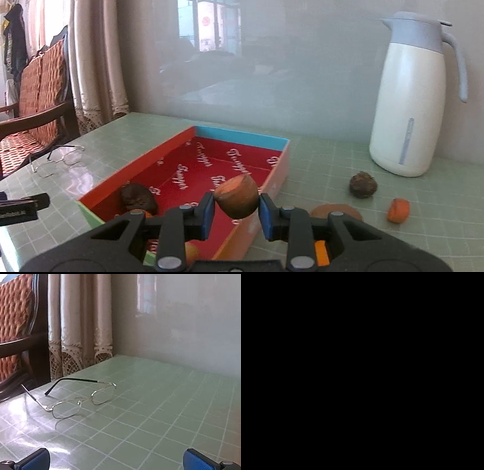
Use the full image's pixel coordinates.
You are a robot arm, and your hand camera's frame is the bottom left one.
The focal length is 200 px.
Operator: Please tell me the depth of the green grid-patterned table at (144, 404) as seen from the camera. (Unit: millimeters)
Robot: The green grid-patterned table at (144, 404) sits about 334 millimeters away.
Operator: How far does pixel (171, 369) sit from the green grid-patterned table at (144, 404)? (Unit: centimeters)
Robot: Looks like 21.2 centimeters.
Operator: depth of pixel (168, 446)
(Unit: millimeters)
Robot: Looks like 227 millimeters.
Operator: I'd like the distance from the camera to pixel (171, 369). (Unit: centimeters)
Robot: I'd estimate 51.6 centimeters.
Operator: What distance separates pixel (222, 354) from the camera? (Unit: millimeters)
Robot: It's roughly 517 millimeters from the lens.
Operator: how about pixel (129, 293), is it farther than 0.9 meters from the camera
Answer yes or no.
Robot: no
